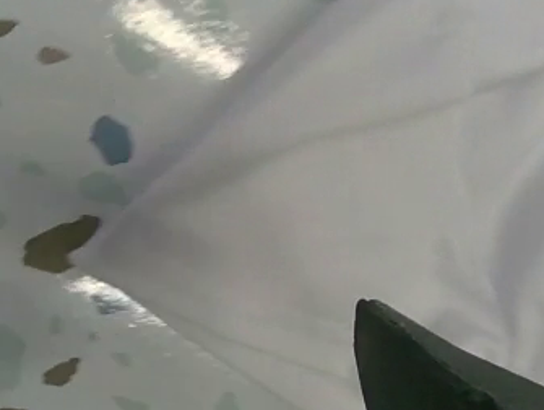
- How far away does the spot at (x=323, y=345) sit from the point where this was shot?
A: 24 cm B: 50 cm C: 11 cm
- A: 24 cm
- How far into the scene is the spot at (x=520, y=186), counting from the camera?
A: 14 cm B: 8 cm C: 25 cm
- C: 25 cm
- How far off is the spot at (x=414, y=235) from whoever took this picture?
A: 48 cm B: 24 cm
- B: 24 cm
- Estimate how far the spot at (x=177, y=301) lies from the spot at (x=91, y=62) in the physical scene.
A: 8 cm B: 4 cm C: 5 cm
- A: 8 cm
- Looking at this photo, is the spot at (x=192, y=298) or the spot at (x=91, y=62) farther from where the picture was taken?
A: the spot at (x=192, y=298) B: the spot at (x=91, y=62)
- A: the spot at (x=192, y=298)
- What's the z-distance of the spot at (x=202, y=383) from the camera?
A: 22 cm B: 36 cm
- A: 22 cm
